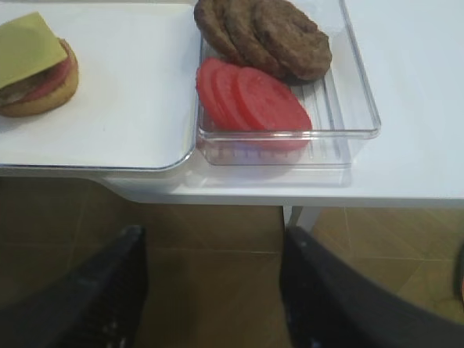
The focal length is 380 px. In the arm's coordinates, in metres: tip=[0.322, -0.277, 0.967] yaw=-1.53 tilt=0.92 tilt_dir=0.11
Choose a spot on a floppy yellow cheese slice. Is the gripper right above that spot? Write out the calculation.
Floppy yellow cheese slice: at (19, 48)
Going straight down, the gripper lands at: (231, 333)
Error right in the picture ≈ -0.180 m
Error up in the picture ≈ 0.228 m
Picture right, in the arm's axes = (cos(yaw), sin(yaw)) = (cos(-1.53), sin(-1.53)) = (0.041, -0.999)
Picture up, in the arm's axes = (-sin(yaw), cos(yaw)) = (0.999, 0.041)
Move = error right · picture right + error up · picture up = -0.180 · (0.041, -0.999) + 0.228 · (0.999, 0.041) = (0.220, 0.189) m
New position = tip + move = (0.322, -0.277) + (0.220, 0.189) = (0.542, -0.088) m
Length of the move = √(0.220² + 0.189²) = 0.290 m
Lined up (within 0.02 m)? 0.290 ≥ 0.02, so no
